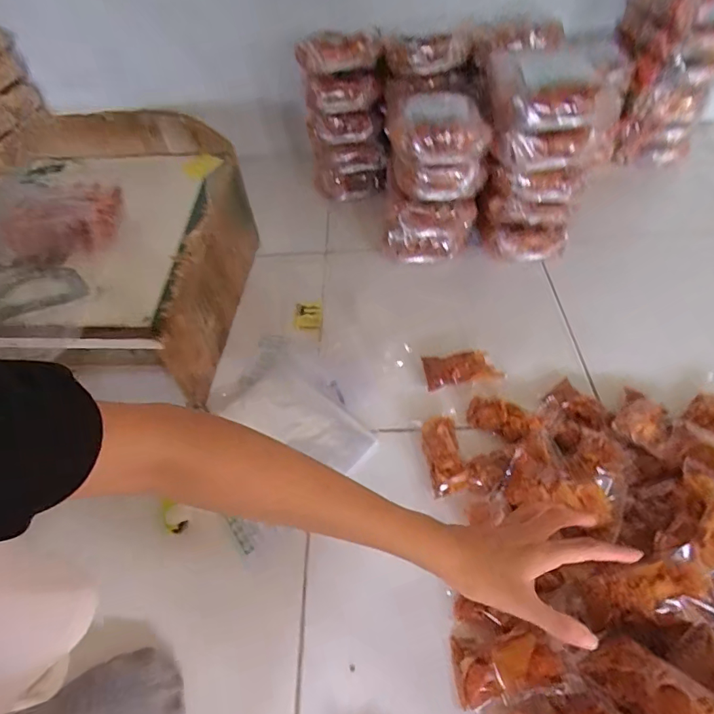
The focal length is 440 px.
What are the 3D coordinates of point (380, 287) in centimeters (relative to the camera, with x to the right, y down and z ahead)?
(4.2, -12.4, 78.5)

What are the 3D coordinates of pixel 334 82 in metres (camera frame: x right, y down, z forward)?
(-0.044, -0.538, 0.866)

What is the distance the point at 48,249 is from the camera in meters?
0.612

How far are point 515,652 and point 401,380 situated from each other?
33.8cm

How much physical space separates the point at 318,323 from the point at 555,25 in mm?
669

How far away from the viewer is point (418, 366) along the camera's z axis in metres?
0.643

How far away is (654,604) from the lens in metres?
0.403

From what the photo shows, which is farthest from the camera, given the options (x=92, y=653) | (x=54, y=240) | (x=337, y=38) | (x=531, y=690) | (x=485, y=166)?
(x=337, y=38)

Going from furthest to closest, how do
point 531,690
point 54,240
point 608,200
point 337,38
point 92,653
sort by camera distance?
point 608,200 > point 337,38 > point 54,240 > point 92,653 > point 531,690

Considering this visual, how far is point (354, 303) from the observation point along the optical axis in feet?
2.504

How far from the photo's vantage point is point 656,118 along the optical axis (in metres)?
0.900

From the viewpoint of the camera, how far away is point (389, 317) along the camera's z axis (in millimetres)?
725

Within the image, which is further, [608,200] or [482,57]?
[608,200]

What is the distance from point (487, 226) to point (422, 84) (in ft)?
1.049

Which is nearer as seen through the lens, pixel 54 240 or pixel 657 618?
pixel 657 618

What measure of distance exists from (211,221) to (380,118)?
1.418 feet

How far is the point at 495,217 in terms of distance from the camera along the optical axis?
0.760 m

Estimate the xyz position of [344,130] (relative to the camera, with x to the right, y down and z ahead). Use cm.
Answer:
(-2.5, -46.3, 90.3)

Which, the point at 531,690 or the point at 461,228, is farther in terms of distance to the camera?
the point at 461,228

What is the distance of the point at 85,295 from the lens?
1.843ft

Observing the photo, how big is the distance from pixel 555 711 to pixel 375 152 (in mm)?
914

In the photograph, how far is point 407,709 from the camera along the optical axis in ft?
1.409

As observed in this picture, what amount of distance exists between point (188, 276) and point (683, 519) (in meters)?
0.636
